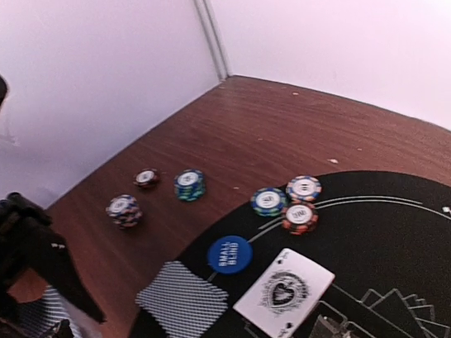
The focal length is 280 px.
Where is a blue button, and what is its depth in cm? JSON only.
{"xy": [230, 254], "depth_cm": 29.7}
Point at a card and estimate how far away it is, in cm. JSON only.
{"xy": [284, 294], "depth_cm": 24.6}
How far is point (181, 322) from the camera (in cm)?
25.9
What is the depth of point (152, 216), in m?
0.39
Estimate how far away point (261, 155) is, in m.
0.41
